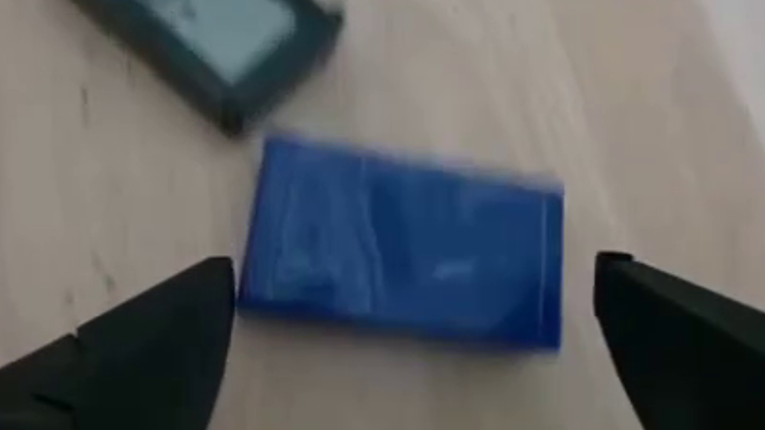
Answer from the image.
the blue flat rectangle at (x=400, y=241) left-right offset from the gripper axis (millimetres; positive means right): -2
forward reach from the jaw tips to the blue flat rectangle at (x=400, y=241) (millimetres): 11
